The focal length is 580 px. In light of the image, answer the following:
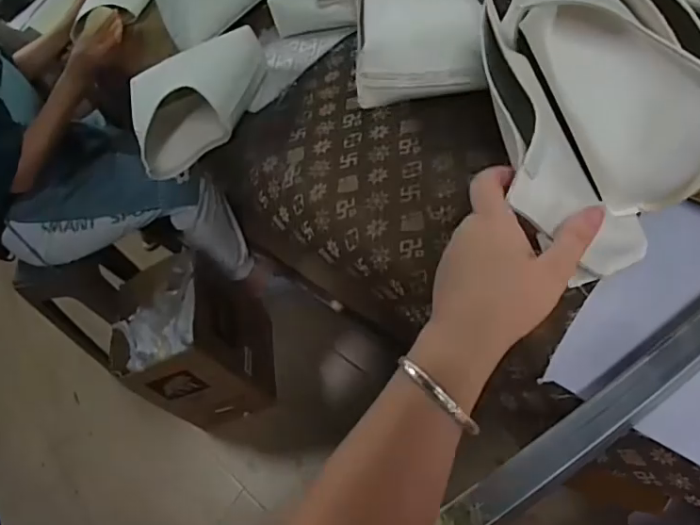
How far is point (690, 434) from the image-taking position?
353 millimetres

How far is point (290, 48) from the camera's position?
0.785m

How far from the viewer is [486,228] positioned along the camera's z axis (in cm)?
33.1

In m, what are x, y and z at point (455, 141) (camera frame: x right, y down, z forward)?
(0.103, -0.122, 0.572)

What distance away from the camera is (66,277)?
1.288 m

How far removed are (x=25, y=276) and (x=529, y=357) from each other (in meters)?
1.292

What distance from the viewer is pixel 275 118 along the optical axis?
0.716 m

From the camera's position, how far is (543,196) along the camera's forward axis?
35.6cm

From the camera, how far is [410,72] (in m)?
0.543

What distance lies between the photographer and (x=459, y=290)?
1.078ft

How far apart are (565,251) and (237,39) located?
0.574 m

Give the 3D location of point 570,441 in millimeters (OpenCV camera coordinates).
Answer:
(146, 122, 357)

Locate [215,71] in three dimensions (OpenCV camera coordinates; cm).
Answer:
(-18.4, -24.0, 70.5)

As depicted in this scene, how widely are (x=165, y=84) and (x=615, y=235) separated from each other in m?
0.589

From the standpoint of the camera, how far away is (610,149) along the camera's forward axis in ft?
1.244
